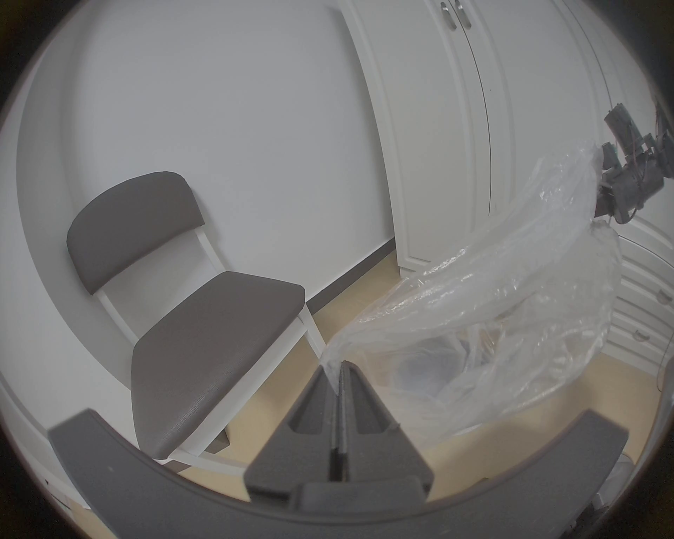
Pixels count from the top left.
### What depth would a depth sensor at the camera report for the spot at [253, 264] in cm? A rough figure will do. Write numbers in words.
Sixty-five centimetres

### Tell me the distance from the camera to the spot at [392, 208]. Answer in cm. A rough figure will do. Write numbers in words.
Seventy-six centimetres

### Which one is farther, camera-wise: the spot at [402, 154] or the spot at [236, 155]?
The spot at [402, 154]

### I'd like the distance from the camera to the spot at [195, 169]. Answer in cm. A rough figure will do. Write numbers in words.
Forty-two centimetres

